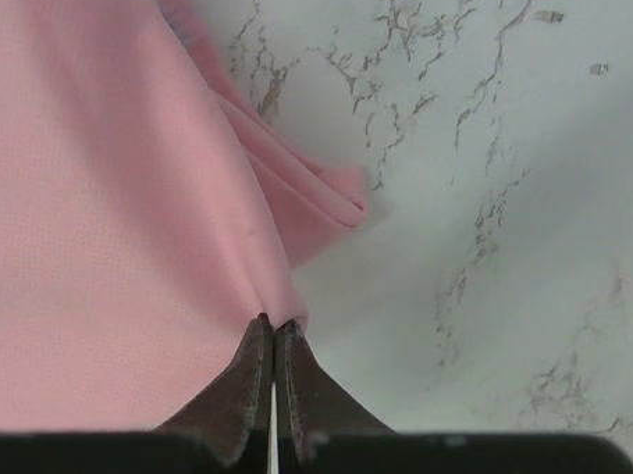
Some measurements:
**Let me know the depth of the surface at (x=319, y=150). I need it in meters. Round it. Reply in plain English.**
The estimated depth of the surface at (x=319, y=150) from the camera is 0.21m.

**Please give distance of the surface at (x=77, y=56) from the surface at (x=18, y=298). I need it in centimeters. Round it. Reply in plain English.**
Taking depth into account, the surface at (x=77, y=56) and the surface at (x=18, y=298) are 7cm apart.

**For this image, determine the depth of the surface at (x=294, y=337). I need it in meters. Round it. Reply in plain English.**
The surface at (x=294, y=337) lies at roughly 0.13m from the camera.

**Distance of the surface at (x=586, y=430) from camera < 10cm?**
No.

